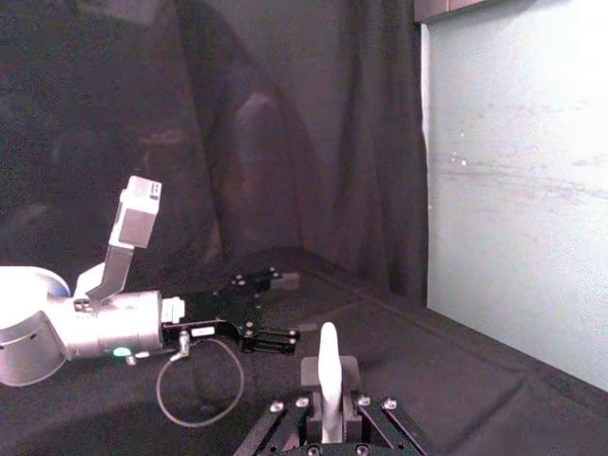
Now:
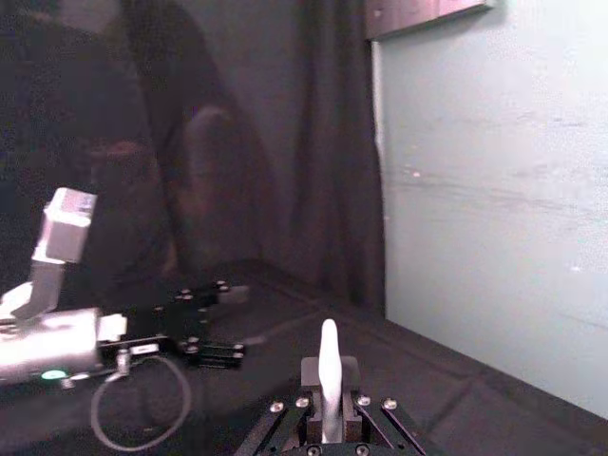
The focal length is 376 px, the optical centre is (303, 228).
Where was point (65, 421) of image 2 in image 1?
[127, 394]
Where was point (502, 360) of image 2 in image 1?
[550, 356]
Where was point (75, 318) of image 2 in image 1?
[141, 300]
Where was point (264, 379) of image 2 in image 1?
hidden
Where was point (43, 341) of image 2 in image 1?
[113, 320]
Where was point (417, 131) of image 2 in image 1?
[466, 118]
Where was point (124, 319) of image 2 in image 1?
[183, 302]
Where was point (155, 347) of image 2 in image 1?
[212, 330]
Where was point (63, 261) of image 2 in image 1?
[133, 246]
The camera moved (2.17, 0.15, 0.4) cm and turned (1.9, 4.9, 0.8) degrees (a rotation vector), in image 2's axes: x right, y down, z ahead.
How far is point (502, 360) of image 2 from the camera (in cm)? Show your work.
Same point in image 1: (550, 356)
Lens distortion: small
Corrected for the turn = (550, 356) rotated by (-1.9, -4.9, -0.8) degrees = (511, 360)
Parallax in x = 511 - 502 = 9 px, too small to triangulate
Depth by eye ≈ 77.6 cm
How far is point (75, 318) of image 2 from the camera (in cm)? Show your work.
Same point in image 1: (141, 300)
Lens distortion: small
Corrected for the turn = (141, 300) rotated by (-1.9, -4.9, -0.8) degrees = (101, 319)
Parallax in x = 101 - 75 = 26 px
Pixels from centre = 101 - 303 = -202 px
Depth = (focal length * move right - pixels from centre * move ahead) / parallax = (376 * 2.17 - (-202) * 0.4) / 26 = (815.92 - (-80.8)) / 26 = 896.72 / 26 = 34.5 cm
